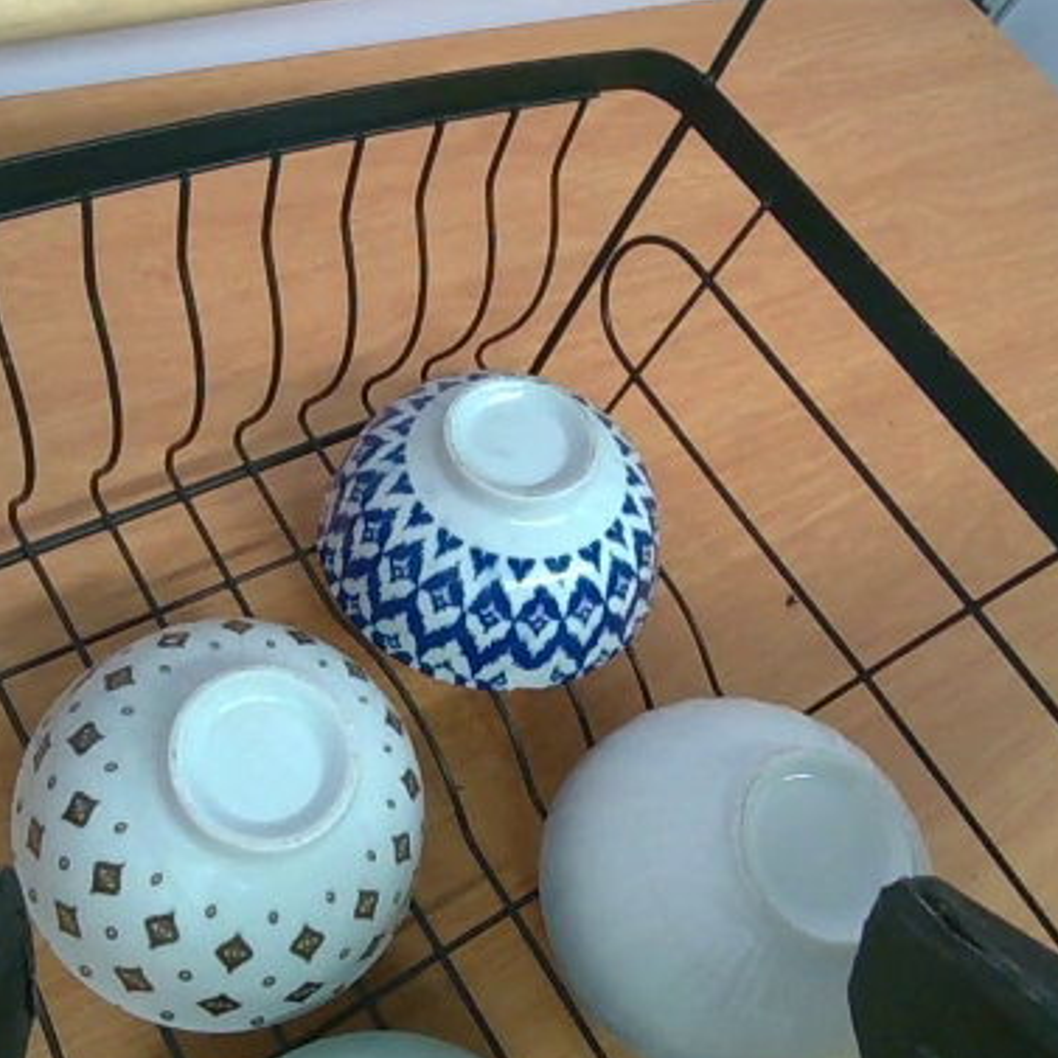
[request] How wide does the blue-and-white bowl at (489, 529) measure?
Options: 6.5 cm | 10.5 cm | 4.0 cm
[reply] 10.5 cm
[request] Work out how far the blue-and-white bowl at (489, 529) is from the camera's viewpoint.
Options: 16.8 cm | 32.3 cm
[reply] 32.3 cm
[request] Camera distance of the plain white bowl at (728, 837)?
Options: 13.6 cm | 29.6 cm | 141.0 cm | 64.7 cm
[reply] 29.6 cm
